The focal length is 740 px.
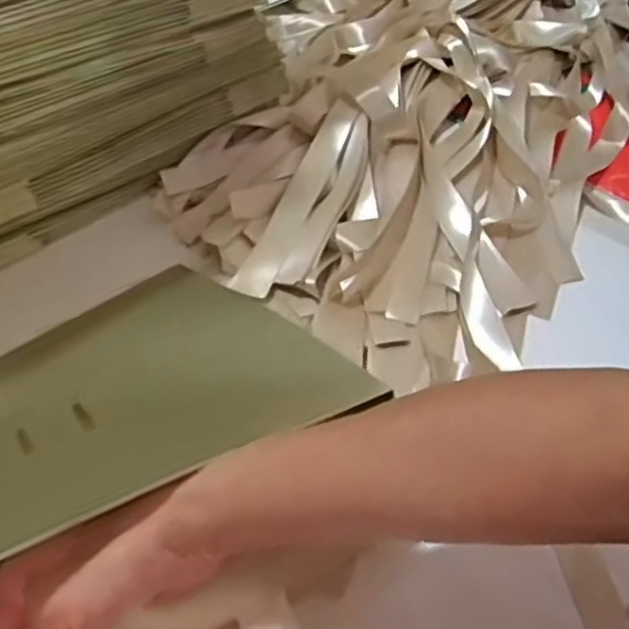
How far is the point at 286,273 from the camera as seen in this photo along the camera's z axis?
56.6cm

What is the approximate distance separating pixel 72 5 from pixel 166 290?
0.720ft

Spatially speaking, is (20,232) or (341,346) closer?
(341,346)

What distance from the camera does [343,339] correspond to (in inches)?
21.06

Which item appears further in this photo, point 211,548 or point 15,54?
point 15,54

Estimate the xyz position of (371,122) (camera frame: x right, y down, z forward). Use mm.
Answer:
(50, -171, 641)

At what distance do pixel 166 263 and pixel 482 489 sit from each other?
0.383 meters

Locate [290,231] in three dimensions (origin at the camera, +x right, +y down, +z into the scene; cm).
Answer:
(-1.7, -6.7, 58.8)

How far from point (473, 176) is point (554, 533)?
1.263ft

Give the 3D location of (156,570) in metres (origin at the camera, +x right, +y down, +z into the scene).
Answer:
(-0.063, 0.103, 0.334)

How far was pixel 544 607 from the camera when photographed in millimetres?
414

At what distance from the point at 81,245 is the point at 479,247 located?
0.332 metres

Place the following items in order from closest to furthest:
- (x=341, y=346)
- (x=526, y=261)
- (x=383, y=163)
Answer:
1. (x=341, y=346)
2. (x=526, y=261)
3. (x=383, y=163)

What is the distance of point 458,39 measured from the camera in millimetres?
709

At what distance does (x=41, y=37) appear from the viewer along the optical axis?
0.546m

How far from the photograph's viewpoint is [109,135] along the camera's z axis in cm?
61.8

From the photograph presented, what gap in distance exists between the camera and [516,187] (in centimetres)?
63.1

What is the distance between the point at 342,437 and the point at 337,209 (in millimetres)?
302

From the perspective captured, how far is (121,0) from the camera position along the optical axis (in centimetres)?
55.0

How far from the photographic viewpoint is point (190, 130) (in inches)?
25.68

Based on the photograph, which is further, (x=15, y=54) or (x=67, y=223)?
(x=67, y=223)

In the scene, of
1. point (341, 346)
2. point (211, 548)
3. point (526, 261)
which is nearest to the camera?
point (211, 548)

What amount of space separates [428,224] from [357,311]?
106mm
